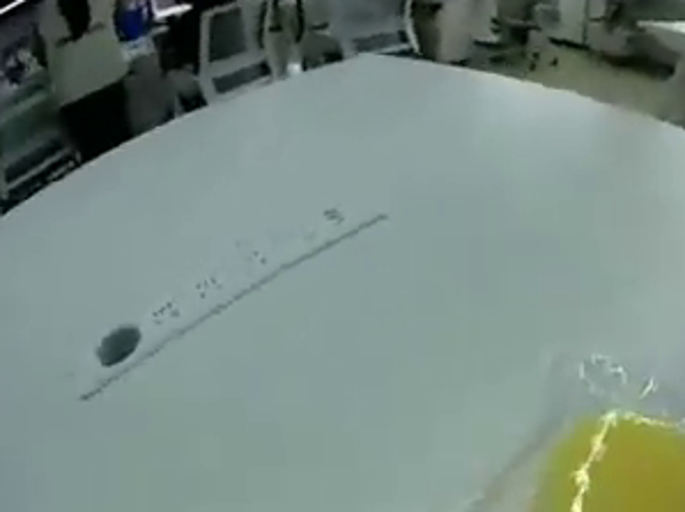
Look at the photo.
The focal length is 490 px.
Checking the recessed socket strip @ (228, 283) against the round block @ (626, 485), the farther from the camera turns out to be the recessed socket strip.
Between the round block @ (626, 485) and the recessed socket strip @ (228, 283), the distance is 316mm.
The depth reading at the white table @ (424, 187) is 460mm.
